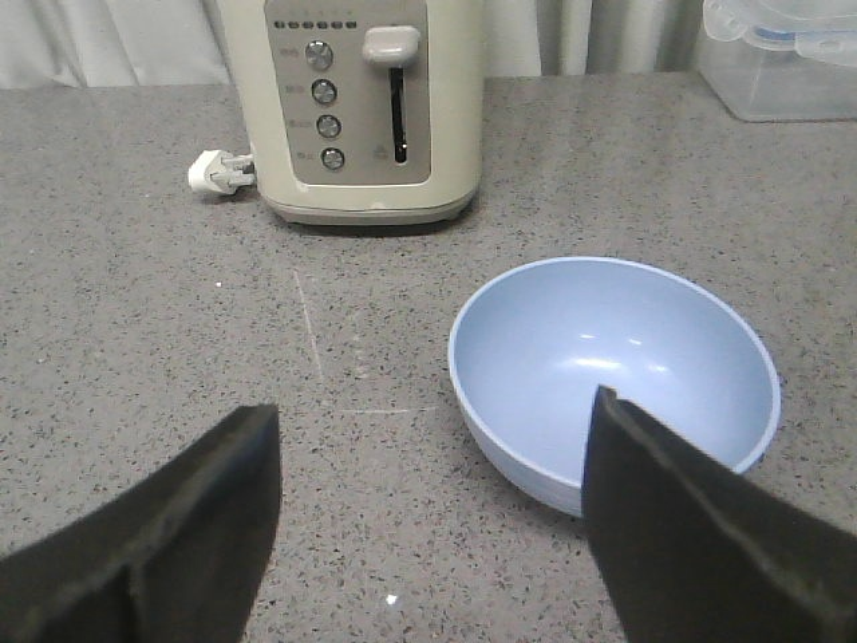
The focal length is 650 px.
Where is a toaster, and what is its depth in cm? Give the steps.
Position in the image: (351, 106)
Edges: (243, 113), (481, 113)
Span in the image = 481 - 243 = 238 px
Actual span ~ 13.8 cm
Distance from the camera = focal length * actual span / span in the image = 650 * 13.8 / 238 = 37.7 cm
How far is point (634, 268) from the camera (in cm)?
32.0
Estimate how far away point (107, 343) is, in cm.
36.6
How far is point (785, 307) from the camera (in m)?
0.377
